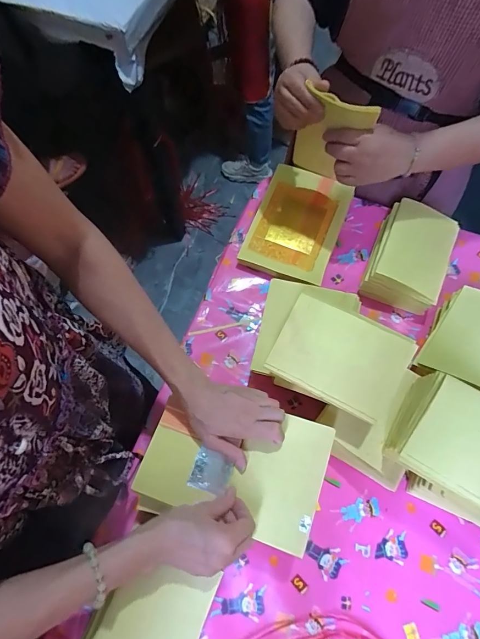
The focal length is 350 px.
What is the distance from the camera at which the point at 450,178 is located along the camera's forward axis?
0.723 m

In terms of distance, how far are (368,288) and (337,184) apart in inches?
8.75

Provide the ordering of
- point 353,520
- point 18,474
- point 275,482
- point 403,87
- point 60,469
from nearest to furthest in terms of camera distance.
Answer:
point 18,474
point 60,469
point 275,482
point 353,520
point 403,87

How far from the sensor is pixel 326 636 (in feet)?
1.520

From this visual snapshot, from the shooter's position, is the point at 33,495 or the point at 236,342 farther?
the point at 236,342

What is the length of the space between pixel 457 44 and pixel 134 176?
3.134 feet

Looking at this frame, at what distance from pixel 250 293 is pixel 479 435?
0.411 meters

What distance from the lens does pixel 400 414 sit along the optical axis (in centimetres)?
48.3

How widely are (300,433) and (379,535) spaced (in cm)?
21.9

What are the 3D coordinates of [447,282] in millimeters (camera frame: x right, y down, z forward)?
(391, -67, 670)

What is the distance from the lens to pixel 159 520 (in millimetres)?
366

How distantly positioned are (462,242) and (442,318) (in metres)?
0.195

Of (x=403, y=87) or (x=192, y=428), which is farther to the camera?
(x=403, y=87)

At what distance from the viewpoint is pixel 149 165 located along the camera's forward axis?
1206mm

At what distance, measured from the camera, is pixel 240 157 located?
161.3cm

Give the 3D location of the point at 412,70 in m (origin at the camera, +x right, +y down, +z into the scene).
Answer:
(0.260, -0.374, 0.558)

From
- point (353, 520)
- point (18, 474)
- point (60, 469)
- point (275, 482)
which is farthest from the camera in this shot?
point (353, 520)

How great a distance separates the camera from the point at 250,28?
51.94 inches

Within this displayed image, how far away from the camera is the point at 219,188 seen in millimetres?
1647

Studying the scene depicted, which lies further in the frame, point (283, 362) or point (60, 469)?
point (283, 362)

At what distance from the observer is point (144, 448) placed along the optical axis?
56.4 centimetres

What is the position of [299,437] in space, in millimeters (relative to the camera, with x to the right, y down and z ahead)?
(81, 163, 475)

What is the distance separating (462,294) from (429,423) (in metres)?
0.255
